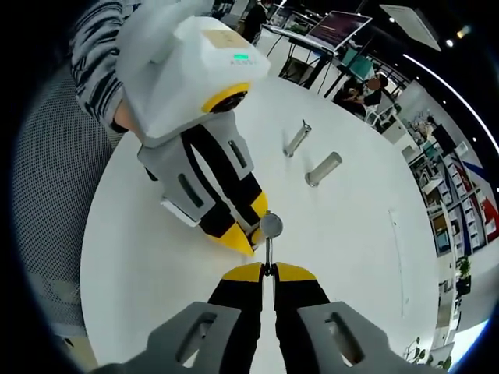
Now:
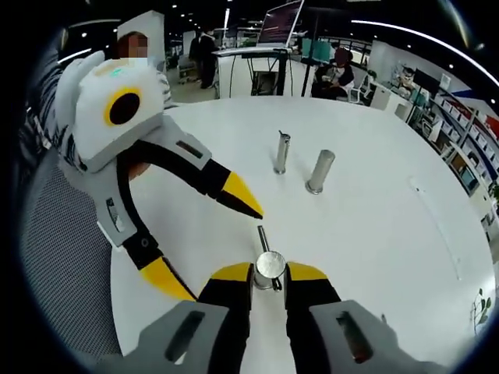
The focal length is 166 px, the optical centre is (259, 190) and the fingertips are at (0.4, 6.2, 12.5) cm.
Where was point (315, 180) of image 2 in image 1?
[315, 174]
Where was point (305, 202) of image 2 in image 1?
[301, 190]
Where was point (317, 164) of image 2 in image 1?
[323, 162]
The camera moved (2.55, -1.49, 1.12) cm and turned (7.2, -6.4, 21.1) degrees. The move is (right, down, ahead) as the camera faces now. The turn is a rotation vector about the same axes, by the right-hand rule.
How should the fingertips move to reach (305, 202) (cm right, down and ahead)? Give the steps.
Same point in image 1: (301, 190)
Lens distortion: small
Without the rotation = (301, 190) rotated by (-7.2, 6.4, -21.1) degrees = (322, 192)
Parallax in x = 322 - 305 = 17 px
Pixels from centre = 322 - 259 = 63 px
Depth = (focal length * move right - pixels from centre * move ahead) / parallax = (166 * 2.55 - 63 * 1.12) / 17 = (423.3 - 70.56) / 17 = 352.74 / 17 = 20.7 cm
Right of the camera ≈ 5.9 cm
Down from the camera ≈ 1.5 cm
Offset = (right, down, depth) - fingertips = (5.9, 1.5, 20.7) - (0.4, 6.2, 12.5) = (5.5, -4.7, 8.2) cm
Between the fingers? no
